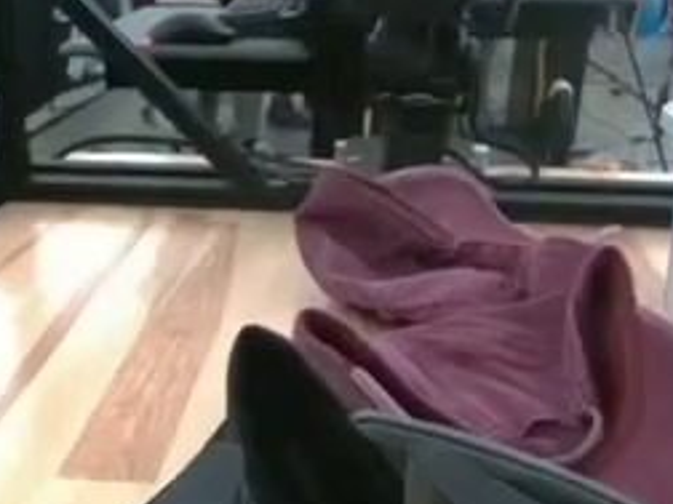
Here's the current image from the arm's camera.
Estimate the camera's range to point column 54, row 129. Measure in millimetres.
844 millimetres.
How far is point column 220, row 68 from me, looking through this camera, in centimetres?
124.4 centimetres.
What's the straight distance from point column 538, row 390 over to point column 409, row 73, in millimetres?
330 millimetres.
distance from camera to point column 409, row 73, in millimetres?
698 millimetres.
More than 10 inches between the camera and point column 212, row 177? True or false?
True.
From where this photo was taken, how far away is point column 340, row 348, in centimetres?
38.9 centimetres.
